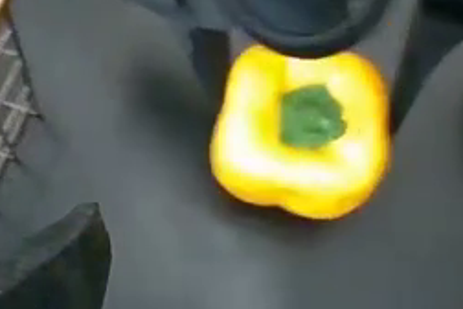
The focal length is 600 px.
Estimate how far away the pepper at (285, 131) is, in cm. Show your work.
Physical size ≈ 7.2 cm
Edges: (216, 126), (388, 140)
Apparent size = √((388 − 216)² + (140 − 126)²) = 173 px
Depth = focal length × physical size ÷ apparent size = 600 × 7.2 ÷ 173 = 25.0 cm
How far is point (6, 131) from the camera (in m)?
0.296
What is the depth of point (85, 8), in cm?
32.5
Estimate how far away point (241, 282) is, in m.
0.287
